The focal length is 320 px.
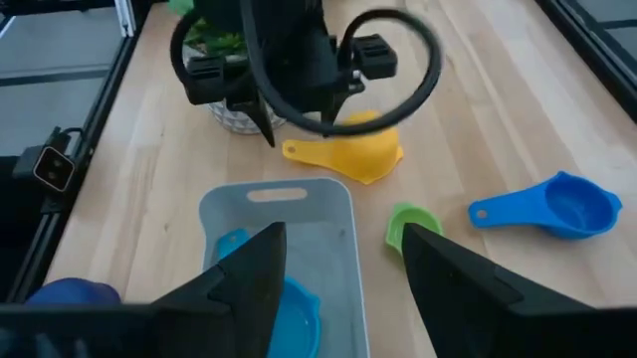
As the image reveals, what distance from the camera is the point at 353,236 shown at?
270 mm

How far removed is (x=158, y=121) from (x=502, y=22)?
0.571 metres

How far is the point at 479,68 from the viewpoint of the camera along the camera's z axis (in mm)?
476

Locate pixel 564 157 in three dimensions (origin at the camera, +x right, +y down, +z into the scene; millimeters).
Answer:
(297, -28, 387)

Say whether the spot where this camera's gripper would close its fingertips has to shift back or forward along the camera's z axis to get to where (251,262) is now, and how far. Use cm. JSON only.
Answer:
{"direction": "back", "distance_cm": 3.7}

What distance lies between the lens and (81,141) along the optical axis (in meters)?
0.439

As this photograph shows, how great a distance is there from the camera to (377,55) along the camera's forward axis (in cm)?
27.4

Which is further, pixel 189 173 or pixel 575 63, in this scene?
pixel 575 63

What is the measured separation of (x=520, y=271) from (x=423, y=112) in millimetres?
227

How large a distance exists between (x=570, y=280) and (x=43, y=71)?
229.0 cm

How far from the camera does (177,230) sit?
1.196 feet

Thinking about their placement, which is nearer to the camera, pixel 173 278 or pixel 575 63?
pixel 173 278

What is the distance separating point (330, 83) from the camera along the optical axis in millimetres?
215

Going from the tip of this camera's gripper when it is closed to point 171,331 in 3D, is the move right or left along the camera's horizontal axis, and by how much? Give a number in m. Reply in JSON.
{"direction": "left", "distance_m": 0.027}

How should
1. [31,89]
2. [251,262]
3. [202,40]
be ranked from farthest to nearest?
1. [31,89]
2. [202,40]
3. [251,262]

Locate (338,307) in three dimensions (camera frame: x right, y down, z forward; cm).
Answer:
(1.7, 12.4, 30.9)

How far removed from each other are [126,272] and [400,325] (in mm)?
289

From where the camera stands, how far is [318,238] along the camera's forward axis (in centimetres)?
34.8

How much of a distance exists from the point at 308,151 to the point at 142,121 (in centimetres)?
25.3

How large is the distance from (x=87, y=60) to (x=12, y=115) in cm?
44.0

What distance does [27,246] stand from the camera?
0.371 meters

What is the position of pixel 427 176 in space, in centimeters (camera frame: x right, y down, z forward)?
(12.7, -0.5, 38.4)

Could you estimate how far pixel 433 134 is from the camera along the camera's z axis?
1.366ft

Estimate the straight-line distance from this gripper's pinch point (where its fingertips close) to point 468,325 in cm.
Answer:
4.7

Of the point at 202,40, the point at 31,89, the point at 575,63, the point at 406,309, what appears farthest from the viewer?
the point at 31,89

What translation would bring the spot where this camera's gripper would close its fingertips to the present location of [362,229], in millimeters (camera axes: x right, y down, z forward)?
(35, 36, 244)

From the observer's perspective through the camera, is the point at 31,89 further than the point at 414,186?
Yes
